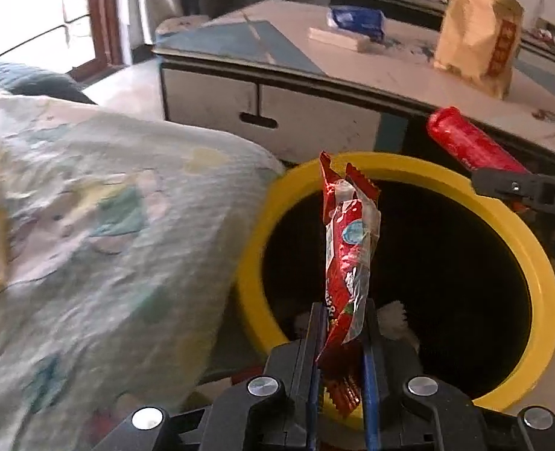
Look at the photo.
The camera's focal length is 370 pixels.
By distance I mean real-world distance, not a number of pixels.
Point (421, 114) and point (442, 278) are 42.5 cm apart.
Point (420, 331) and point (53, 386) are 39.6 cm apart.
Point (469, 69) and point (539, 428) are 87.8 cm apart.
